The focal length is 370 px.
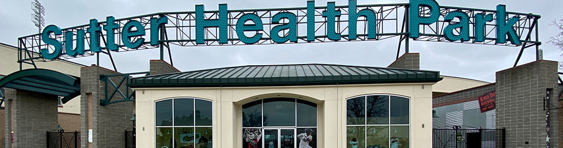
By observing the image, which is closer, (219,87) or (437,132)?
(219,87)

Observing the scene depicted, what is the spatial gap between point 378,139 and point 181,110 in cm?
765

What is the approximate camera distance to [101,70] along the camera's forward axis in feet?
54.8

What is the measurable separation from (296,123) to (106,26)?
37.3 feet

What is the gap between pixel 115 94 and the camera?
1738 cm

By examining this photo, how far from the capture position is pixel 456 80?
1683 inches

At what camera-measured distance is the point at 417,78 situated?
13378 millimetres

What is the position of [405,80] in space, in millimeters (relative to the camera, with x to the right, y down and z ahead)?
(4529, 247, 13513)

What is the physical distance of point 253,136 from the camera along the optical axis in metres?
15.5

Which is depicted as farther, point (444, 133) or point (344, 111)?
point (444, 133)

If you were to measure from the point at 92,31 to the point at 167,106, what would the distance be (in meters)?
7.98

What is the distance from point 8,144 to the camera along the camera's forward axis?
18.2 metres

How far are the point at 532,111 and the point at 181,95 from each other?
14.0m

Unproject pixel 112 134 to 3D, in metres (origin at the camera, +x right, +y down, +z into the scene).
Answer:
(-7.84, 2.82, 17.05)

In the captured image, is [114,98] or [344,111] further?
[114,98]

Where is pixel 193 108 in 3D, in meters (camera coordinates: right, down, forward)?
(-3.44, 1.33, 14.44)

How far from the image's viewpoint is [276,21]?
18572 millimetres

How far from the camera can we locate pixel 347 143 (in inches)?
547

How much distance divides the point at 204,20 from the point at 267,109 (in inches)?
242

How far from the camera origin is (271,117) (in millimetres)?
15553

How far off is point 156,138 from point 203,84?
294cm
